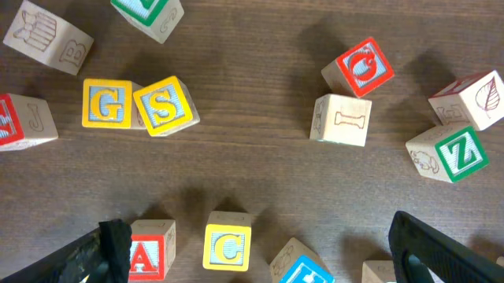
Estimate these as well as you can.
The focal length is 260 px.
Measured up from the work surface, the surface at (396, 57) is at 0 cm.
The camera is 20 cm above the work surface.
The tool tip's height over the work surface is 10 cm.
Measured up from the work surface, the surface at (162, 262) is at 3 cm.
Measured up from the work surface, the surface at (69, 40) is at 2 cm.
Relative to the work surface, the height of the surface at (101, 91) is 3 cm.
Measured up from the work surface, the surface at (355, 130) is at 3 cm.
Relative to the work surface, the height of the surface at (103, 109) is 3 cm.
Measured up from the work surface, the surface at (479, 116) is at 3 cm.
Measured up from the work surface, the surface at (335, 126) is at 3 cm.
